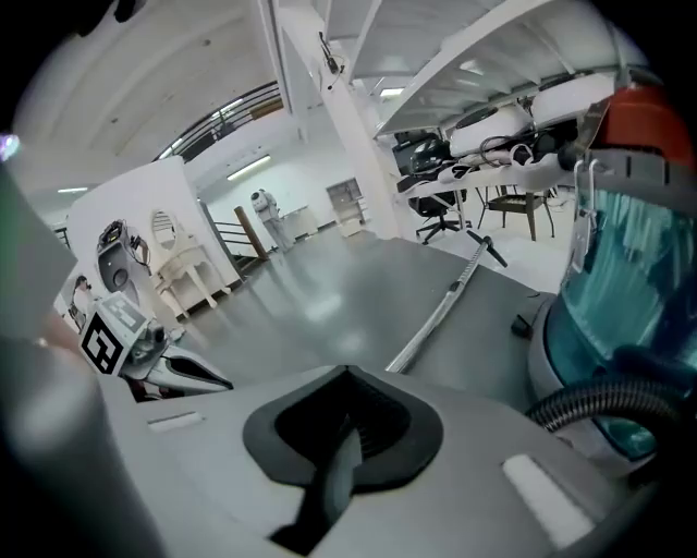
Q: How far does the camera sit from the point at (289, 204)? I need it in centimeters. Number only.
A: 397.6
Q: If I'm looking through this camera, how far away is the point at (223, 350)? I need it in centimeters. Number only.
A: 72.7
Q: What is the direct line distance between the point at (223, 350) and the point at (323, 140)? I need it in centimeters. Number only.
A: 511.0
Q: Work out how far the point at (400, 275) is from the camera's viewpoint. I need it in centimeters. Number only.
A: 68.5
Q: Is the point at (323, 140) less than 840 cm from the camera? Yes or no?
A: yes
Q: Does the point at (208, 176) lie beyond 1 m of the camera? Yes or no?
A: yes
